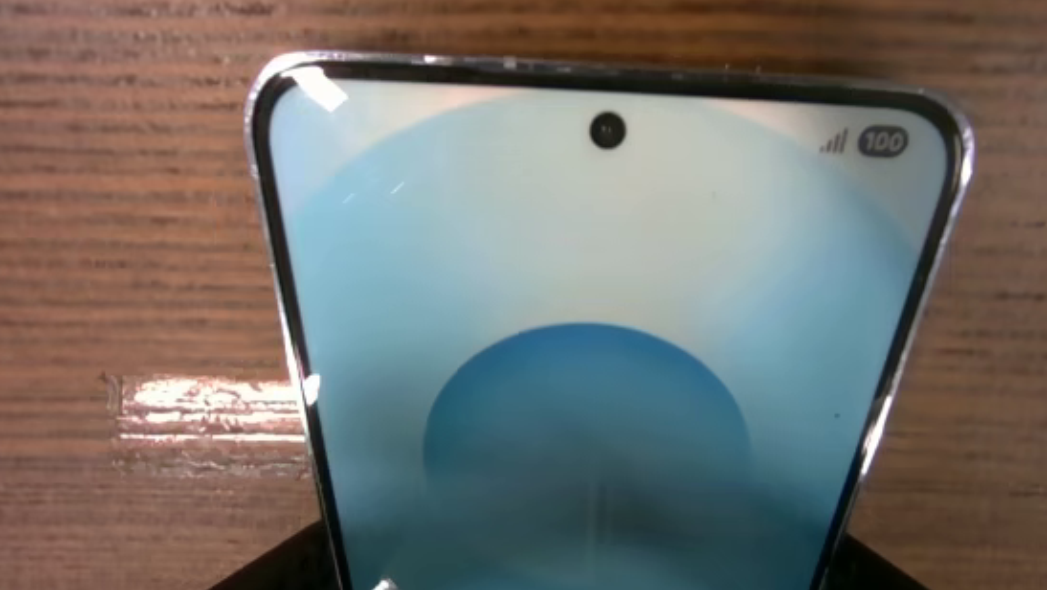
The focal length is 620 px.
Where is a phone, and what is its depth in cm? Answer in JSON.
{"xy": [607, 253], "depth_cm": 6.7}
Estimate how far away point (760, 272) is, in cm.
6.8
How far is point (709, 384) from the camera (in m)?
0.074
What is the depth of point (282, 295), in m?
0.070
